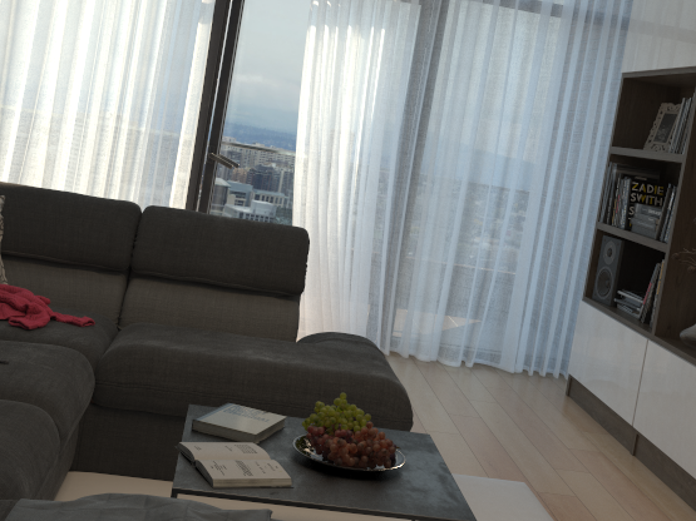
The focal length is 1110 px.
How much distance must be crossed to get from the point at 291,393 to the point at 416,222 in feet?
8.43

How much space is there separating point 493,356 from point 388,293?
2.33 feet

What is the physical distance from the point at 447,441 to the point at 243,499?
6.92 feet

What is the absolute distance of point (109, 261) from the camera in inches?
163

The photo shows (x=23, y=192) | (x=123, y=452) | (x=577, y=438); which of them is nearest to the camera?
(x=123, y=452)

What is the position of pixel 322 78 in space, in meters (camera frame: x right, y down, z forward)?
(-0.13, -0.95, 5.79)

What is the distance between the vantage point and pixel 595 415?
5332 millimetres

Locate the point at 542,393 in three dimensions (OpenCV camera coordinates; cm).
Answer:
(100, 69, 573)

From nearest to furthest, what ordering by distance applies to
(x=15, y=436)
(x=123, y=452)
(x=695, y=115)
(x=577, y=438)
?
(x=15, y=436) < (x=123, y=452) < (x=695, y=115) < (x=577, y=438)

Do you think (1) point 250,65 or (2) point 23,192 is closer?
(2) point 23,192

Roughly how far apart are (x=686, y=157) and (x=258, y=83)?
2.56 meters

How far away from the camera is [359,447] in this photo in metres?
2.80

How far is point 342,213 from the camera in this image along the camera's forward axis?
5.74 meters

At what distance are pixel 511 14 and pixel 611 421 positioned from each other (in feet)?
7.21

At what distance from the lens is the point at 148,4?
564 centimetres

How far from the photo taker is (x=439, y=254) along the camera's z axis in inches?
233

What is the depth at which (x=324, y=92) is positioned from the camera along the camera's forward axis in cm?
574

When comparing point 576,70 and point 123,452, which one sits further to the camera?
point 576,70

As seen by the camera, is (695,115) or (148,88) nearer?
(695,115)

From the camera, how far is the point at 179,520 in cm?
202

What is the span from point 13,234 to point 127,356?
901 millimetres

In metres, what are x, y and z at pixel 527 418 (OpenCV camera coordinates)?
(0.83, 0.73, 5.14)

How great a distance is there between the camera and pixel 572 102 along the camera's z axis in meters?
6.01
